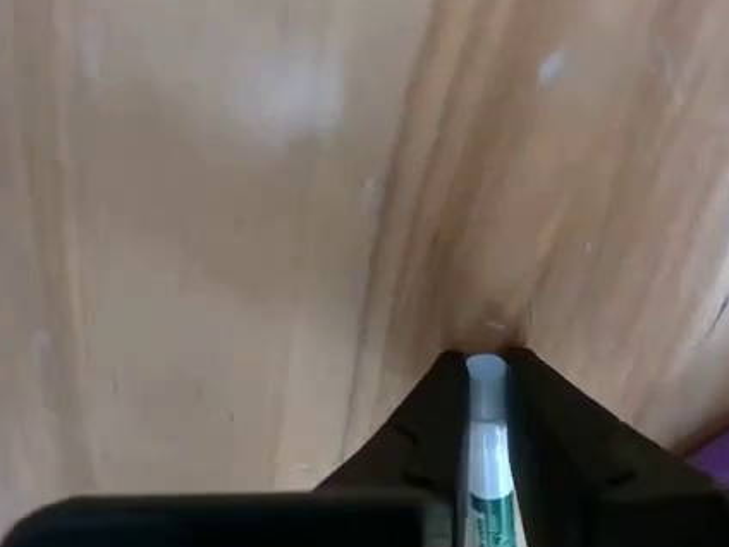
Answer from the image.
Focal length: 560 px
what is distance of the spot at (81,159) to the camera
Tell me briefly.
3.6 inches, roughly.

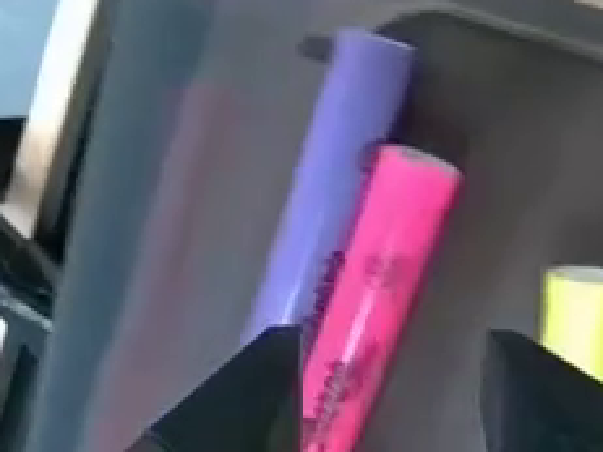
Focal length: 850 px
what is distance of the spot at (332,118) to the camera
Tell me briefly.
7.7 inches, roughly.

